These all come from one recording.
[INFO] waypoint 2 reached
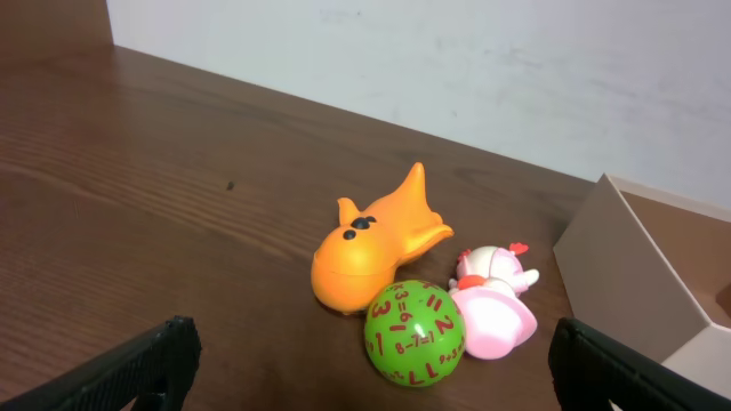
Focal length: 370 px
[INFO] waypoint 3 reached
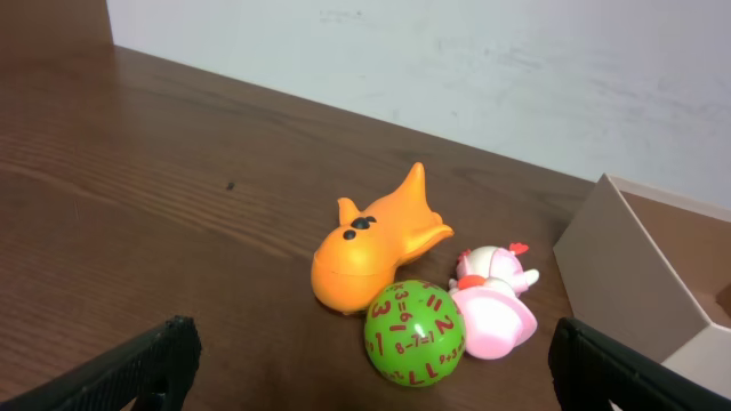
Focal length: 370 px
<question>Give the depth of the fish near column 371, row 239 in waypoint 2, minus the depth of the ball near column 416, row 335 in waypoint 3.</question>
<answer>1.7 inches.</answer>
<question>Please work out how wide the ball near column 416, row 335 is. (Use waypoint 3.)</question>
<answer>About 2.4 inches.</answer>
